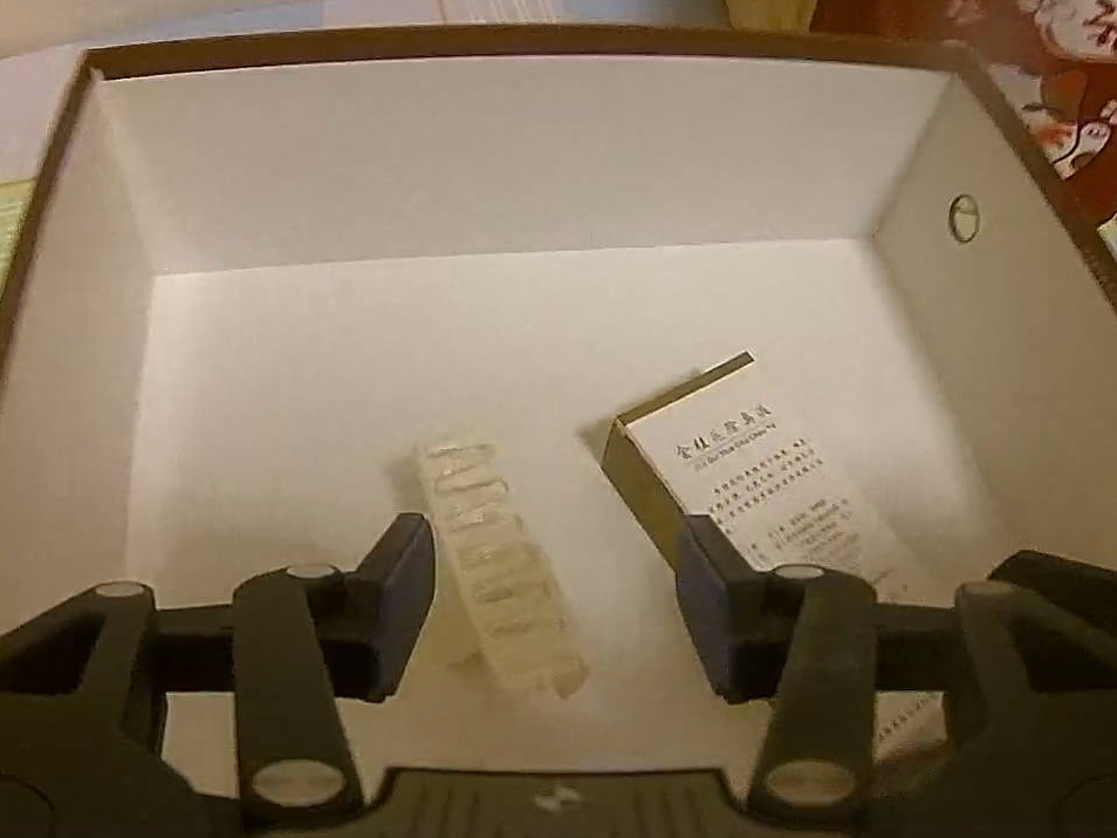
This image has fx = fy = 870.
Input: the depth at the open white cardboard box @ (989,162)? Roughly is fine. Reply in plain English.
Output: Approximately 0.32m.
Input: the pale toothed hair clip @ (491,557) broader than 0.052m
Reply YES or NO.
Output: NO
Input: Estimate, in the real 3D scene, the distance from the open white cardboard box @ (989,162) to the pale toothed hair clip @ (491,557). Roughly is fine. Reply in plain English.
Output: Around 0.24m, point to point.
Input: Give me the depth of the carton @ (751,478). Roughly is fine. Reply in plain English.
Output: About 0.28m.
